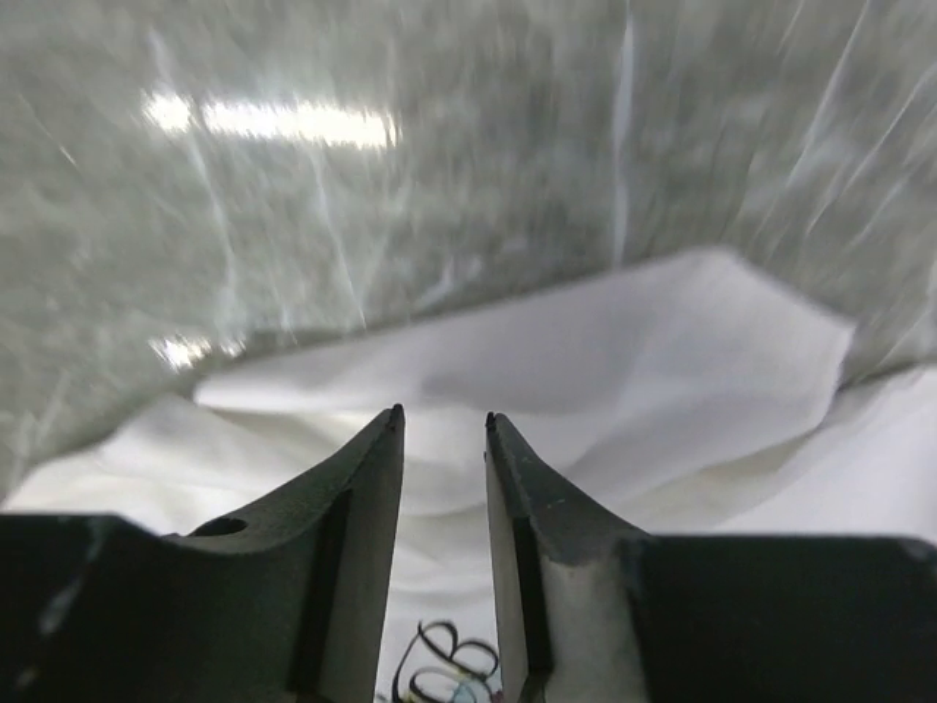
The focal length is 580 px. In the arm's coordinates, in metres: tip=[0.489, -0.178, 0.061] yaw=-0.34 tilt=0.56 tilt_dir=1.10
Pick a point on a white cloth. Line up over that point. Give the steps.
White cloth: at (671, 381)
Going straight down, the gripper lands at: (439, 367)
Gap right in the picture ~ 0.079 m
Gap up in the picture ~ -0.006 m
Picture right, in the arm's axes = (cos(yaw), sin(yaw)) = (cos(-0.34), sin(-0.34)) = (0.943, -0.333)
Picture up, in the arm's axes = (-sin(yaw), cos(yaw)) = (0.333, 0.943)
Move = gap right * picture right + gap up * picture up = 0.079 * (0.943, -0.333) + (-0.006) * (0.333, 0.943) = (0.072, -0.032) m
Target = tip + move = (0.489, -0.178) + (0.072, -0.032) = (0.561, -0.210) m
Distance to move = sqrt(0.072**2 + (-0.032)**2) = 0.079 m
Lined up to begin with (within 0.02 m)? 0.079 >= 0.02, so no
